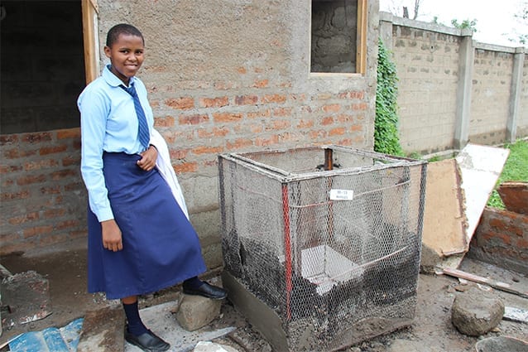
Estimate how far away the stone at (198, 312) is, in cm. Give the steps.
Endpoints: (175, 311), (220, 311)
Real size ≈ 30.0 cm
Size in the image = 220 − 175 = 45 px
Focal length ≈ 450 px
Depth = focal length × real size / size in the image = 450 × 30.0 / 45 = 300.0 cm
